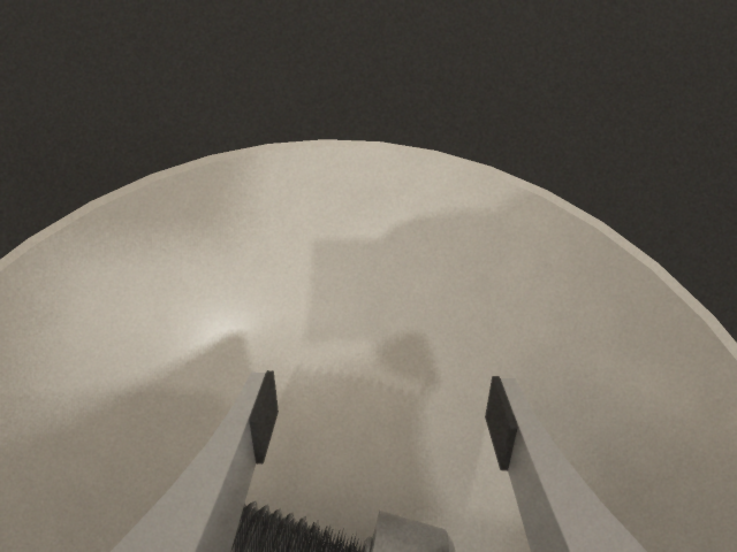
In this image, the depth of the bowl located at (355, 351) is roughly 14.2 cm.
For the spot at (615, 30) versus the spot at (55, 144), the deeper object is the spot at (615, 30).
The 3D distance between the spot at (55, 144) and the bowl located at (355, 351) comes to 17.2 cm.
Comparing the spot at (463, 35) and the spot at (655, 128), the more distant object is the spot at (463, 35).
